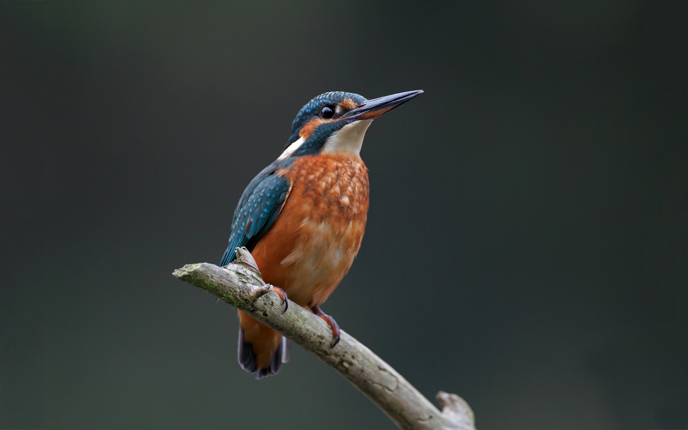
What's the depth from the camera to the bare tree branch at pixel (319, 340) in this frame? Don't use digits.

Thirty-five centimetres

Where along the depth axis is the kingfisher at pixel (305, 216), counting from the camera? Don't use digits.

Thirty-four centimetres

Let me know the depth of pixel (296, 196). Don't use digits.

Thirty-five centimetres

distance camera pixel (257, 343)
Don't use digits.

Thirty-nine centimetres

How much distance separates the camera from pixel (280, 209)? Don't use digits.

Thirty-five centimetres

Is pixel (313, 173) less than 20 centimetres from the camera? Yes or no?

No

